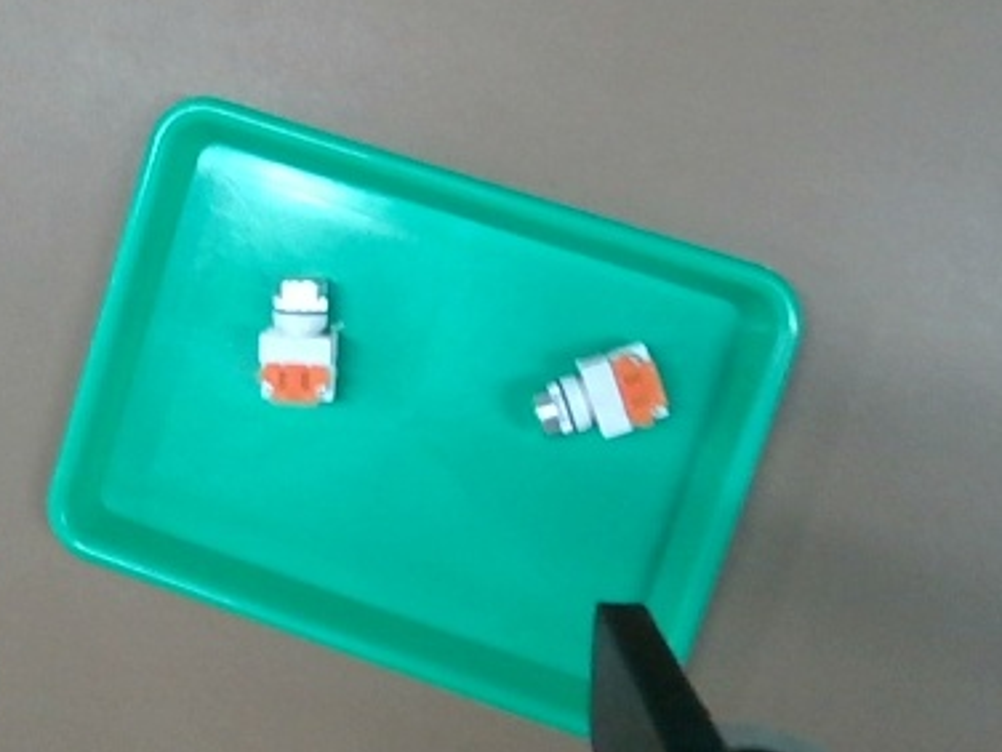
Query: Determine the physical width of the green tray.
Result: About 33.8 cm, judging by the image.
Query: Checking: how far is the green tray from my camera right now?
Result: The depth is 55.3 cm.
